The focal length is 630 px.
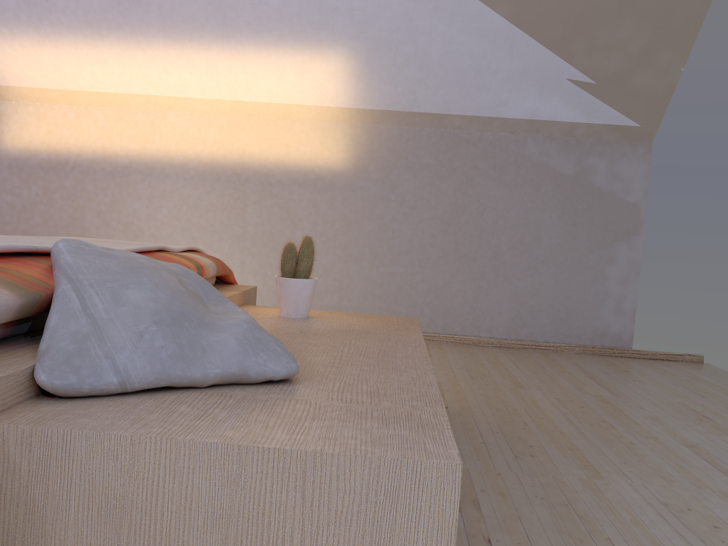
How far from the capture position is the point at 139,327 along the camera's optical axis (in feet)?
3.48

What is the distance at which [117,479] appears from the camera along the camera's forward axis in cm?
84

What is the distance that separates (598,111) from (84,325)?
10.3 ft

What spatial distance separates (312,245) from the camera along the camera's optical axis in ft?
6.87

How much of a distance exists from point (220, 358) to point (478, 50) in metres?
2.67

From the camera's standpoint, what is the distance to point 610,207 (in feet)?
11.9

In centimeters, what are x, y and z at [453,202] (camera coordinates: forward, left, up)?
(366, -52, 41)

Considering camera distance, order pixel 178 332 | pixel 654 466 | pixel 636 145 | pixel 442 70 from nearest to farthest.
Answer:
pixel 178 332
pixel 654 466
pixel 442 70
pixel 636 145

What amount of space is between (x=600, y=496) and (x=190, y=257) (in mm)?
1425

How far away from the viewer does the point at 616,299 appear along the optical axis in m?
3.64

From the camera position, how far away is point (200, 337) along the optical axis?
113 centimetres

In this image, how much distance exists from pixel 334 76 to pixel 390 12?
47cm

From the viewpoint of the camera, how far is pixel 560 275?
365cm

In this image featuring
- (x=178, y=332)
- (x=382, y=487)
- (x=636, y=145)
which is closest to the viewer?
(x=382, y=487)

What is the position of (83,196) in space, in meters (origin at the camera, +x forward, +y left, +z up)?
(3.76, 1.67, 0.46)

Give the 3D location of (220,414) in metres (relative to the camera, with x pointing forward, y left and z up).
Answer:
(0.95, 0.22, -0.21)

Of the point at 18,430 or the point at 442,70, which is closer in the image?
the point at 18,430

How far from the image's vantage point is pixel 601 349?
3.64 metres

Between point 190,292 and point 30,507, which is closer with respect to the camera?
point 30,507

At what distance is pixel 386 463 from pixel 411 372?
54 centimetres

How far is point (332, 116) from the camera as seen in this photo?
143 inches

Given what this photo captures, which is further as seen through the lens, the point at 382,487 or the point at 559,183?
the point at 559,183

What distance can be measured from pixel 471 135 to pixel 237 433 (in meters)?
3.05
